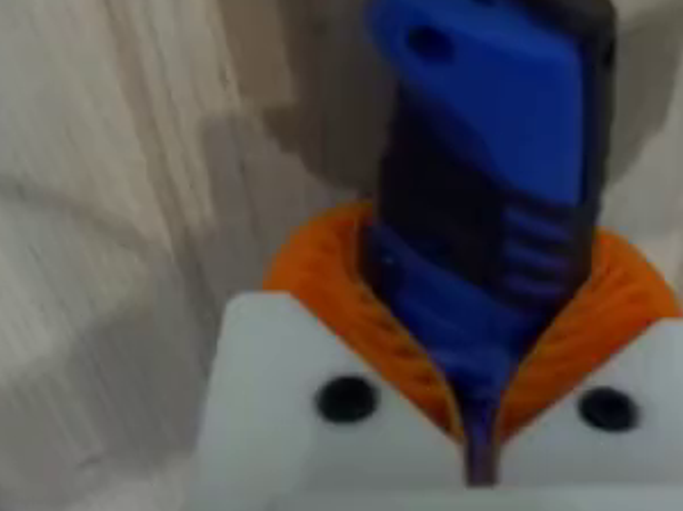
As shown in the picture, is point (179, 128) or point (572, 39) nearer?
point (572, 39)

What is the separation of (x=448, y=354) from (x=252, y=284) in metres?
0.08

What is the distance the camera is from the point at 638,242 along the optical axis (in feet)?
0.74

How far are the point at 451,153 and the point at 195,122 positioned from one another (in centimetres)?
7.1

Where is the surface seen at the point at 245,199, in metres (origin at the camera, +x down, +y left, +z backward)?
(-0.014, 0.023, -0.210)

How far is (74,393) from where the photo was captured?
26.2cm

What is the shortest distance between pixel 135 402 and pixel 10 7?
5.23 inches

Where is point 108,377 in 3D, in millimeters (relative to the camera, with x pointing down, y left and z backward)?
(35, 66, -258)

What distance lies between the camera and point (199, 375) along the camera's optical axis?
0.26m

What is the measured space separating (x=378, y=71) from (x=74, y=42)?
6.3 centimetres

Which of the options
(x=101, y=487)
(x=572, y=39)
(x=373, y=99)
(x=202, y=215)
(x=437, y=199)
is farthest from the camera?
(x=101, y=487)

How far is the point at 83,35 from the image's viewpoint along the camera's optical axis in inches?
7.00

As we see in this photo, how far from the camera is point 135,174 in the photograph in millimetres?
204

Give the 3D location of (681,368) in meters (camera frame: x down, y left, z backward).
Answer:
(0.019, -0.055, -0.131)

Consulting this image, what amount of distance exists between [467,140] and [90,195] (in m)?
0.10

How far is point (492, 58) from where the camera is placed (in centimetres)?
13.3

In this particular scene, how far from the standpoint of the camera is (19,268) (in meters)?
0.23

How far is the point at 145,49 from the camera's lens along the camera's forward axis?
0.18 meters

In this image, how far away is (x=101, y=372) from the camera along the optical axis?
25.7 cm

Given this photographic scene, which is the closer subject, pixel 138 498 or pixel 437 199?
pixel 437 199

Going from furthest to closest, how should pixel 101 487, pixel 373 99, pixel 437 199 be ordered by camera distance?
pixel 101 487, pixel 373 99, pixel 437 199

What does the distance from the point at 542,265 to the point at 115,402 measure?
0.16m
